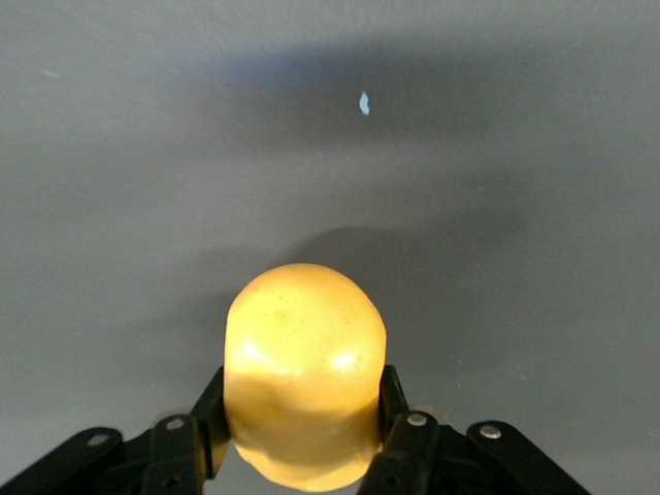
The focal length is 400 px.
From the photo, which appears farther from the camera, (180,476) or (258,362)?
(258,362)

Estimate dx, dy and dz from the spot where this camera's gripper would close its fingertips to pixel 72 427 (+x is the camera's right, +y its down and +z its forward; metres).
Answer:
(-0.130, 0.032, 0.049)

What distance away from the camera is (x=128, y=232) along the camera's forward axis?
0.161 metres

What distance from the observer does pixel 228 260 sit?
0.554 ft

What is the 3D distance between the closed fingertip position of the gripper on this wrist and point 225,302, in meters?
0.057

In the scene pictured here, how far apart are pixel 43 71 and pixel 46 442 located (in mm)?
196

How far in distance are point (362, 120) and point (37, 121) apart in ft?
0.375

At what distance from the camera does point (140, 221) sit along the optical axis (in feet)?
0.520

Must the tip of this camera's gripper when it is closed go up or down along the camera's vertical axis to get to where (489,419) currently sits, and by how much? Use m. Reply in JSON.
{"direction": "down", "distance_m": 0.033}

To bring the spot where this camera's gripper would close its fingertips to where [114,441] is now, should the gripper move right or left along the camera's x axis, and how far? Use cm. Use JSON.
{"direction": "left", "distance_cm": 4.9}

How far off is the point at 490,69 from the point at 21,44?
0.155m

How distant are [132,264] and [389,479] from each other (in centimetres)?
13.4

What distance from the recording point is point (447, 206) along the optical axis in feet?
0.530

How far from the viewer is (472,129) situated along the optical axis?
0.483 ft

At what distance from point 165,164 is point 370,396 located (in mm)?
110

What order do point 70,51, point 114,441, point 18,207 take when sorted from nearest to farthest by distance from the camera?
point 114,441 → point 70,51 → point 18,207

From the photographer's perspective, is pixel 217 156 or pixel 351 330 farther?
pixel 217 156

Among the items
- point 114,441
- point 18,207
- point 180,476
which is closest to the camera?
point 180,476

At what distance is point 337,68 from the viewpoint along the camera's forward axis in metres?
0.135

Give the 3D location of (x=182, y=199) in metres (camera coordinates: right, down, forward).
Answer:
(-0.059, -0.020, 0.155)

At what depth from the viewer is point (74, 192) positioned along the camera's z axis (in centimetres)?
15.2

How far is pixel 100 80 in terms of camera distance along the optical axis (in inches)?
5.26

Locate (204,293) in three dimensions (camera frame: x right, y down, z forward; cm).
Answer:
(-5.7, 1.8, 17.6)

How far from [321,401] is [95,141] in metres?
0.120

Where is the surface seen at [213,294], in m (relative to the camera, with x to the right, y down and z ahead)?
(-0.053, 0.019, 0.177)

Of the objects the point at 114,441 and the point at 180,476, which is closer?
the point at 180,476

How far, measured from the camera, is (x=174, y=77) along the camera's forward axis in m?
0.134
